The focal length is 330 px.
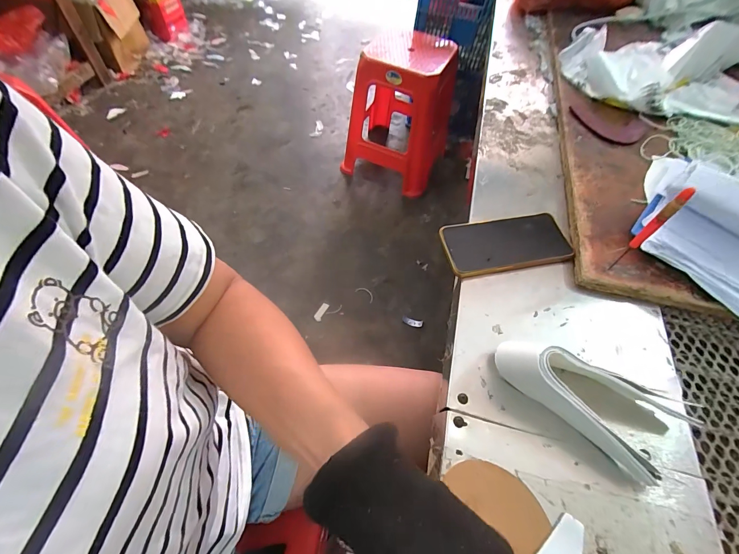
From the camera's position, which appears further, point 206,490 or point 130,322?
point 206,490

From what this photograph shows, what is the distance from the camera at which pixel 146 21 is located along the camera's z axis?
192.4cm

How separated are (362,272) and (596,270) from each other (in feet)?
3.034

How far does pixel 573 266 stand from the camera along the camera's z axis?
1.397ft

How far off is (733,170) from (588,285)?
0.312 m

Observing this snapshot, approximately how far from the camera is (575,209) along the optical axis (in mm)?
453

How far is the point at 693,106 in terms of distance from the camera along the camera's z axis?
1.910 feet

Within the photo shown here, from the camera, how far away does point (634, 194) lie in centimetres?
47.0

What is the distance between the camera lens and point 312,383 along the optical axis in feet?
0.730

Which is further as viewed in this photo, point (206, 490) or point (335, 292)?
point (335, 292)

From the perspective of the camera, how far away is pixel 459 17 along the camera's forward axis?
1268mm

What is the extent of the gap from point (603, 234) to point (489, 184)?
163 millimetres

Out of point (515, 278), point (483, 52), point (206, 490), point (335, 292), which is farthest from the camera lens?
point (483, 52)

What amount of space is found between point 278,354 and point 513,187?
0.423 meters

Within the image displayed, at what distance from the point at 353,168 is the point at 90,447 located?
1497 millimetres

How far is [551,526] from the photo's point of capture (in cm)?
27.8

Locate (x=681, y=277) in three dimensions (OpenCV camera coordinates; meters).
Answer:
(0.372, 0.001, 0.397)

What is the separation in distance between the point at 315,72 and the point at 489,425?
247.8cm

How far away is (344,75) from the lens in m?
2.063

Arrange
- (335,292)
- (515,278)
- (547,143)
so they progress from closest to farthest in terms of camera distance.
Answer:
(515,278) → (547,143) → (335,292)

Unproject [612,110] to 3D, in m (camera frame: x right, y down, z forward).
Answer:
(0.423, -0.291, 0.580)

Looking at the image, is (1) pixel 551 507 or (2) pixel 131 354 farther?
(1) pixel 551 507

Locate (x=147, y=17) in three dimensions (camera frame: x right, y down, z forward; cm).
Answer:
(-129.5, -151.1, 193.9)
